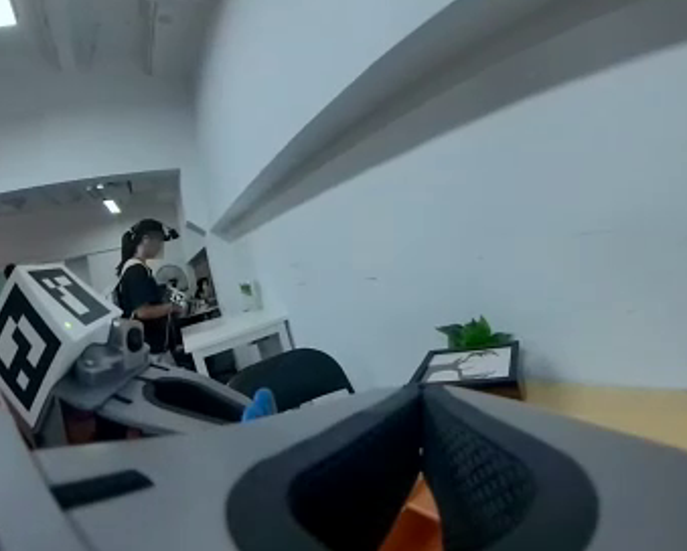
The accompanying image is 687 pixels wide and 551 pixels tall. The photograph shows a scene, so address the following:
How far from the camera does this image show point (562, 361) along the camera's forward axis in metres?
0.540

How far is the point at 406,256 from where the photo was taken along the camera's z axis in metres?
0.896

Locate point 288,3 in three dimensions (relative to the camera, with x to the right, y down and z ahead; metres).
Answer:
(-0.258, -0.975, 0.887)

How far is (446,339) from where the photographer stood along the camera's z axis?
0.832 m

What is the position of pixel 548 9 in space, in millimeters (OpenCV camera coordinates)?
(362, -508, 360)

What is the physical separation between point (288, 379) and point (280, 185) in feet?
3.318

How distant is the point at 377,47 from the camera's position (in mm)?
557

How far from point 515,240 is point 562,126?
254 mm

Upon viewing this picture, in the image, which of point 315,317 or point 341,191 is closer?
point 341,191

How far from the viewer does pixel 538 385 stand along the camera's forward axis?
0.571 metres

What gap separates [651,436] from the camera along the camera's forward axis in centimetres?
29.9

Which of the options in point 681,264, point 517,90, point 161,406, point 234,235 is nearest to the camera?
point 161,406

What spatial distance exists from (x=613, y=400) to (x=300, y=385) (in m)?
0.983

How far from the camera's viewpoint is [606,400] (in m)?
0.424

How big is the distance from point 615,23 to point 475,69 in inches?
12.29

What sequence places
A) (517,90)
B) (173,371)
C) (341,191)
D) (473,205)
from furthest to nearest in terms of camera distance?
1. (341,191)
2. (473,205)
3. (517,90)
4. (173,371)

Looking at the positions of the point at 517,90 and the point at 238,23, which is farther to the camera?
the point at 238,23

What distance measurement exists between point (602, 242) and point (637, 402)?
310mm

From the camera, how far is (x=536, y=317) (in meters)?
0.573

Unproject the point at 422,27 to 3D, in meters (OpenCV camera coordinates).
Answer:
(0.128, -0.470, 0.454)

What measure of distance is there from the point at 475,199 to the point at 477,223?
58 millimetres

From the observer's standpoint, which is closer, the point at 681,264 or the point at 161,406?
the point at 161,406

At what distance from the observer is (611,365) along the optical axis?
0.446 metres
